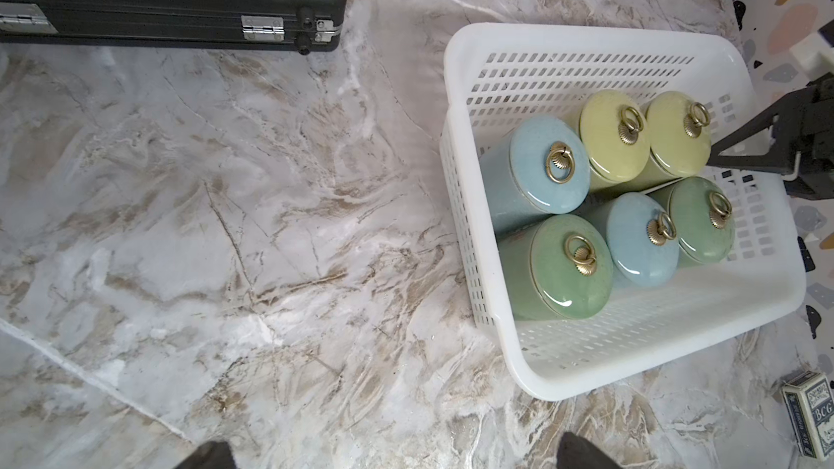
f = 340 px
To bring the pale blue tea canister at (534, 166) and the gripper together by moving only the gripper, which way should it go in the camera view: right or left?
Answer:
right
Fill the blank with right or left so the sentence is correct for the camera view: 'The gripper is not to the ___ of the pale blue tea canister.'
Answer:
right
